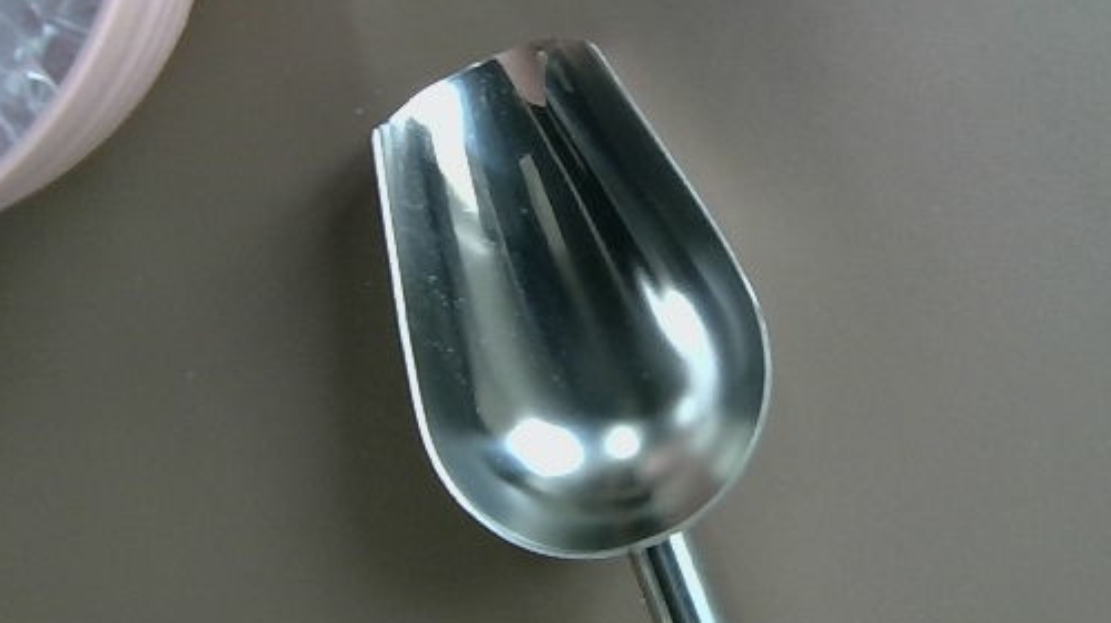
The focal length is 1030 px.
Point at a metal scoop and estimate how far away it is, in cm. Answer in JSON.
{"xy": [586, 339], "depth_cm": 29.3}
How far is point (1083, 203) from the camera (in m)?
0.302
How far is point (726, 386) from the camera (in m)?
0.287
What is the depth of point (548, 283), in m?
0.294
